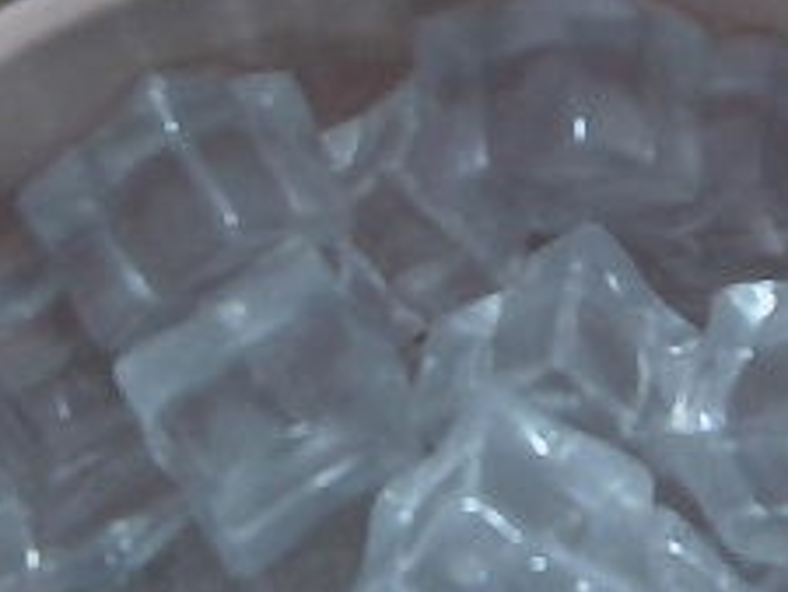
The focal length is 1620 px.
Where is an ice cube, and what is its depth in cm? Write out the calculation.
Pixel: (267, 401)
Endpoints: (175, 476), (387, 326)
Size in pixels = √((387 − 175)² + (476 − 326)²) = 260 px
Actual size ≈ 2.6 cm
Distance = focal length × actual size / size in pixels = 1620 × 2.6 / 260 = 16.2 cm
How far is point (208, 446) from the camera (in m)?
0.167
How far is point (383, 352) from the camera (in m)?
0.170
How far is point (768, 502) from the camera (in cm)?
17.4
